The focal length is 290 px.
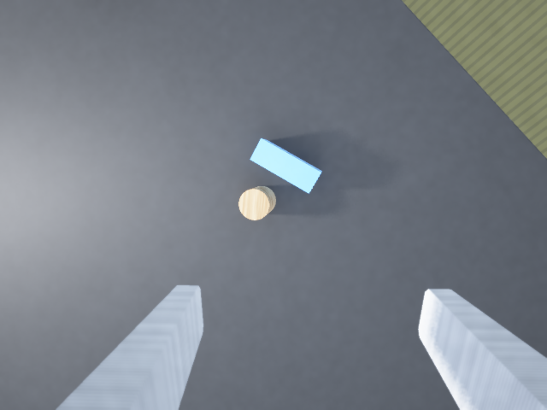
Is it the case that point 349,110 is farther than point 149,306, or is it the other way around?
point 149,306

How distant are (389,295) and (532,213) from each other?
172mm

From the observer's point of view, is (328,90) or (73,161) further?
(73,161)

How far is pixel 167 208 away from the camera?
1.278ft

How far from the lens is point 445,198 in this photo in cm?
32.2

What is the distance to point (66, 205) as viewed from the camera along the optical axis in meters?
0.420

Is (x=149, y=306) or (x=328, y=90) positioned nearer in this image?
(x=328, y=90)

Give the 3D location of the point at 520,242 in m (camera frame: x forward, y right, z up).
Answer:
(0.314, 0.267, -0.040)

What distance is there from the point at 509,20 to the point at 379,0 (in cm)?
79.5

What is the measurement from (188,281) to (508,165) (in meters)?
0.404

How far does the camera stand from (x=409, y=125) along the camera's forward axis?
31.8 cm

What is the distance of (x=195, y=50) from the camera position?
35.1 cm

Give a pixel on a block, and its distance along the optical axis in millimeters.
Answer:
(285, 165), 313 millimeters

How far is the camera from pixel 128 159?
0.390 m

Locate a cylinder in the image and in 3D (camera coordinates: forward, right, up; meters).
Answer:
(257, 202), at (0.323, -0.018, 0.002)

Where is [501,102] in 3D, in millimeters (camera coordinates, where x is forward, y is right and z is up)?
(836, 656, 297)

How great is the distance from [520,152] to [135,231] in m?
0.469

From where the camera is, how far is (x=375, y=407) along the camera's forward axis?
0.374 metres

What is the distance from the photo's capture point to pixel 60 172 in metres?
0.414
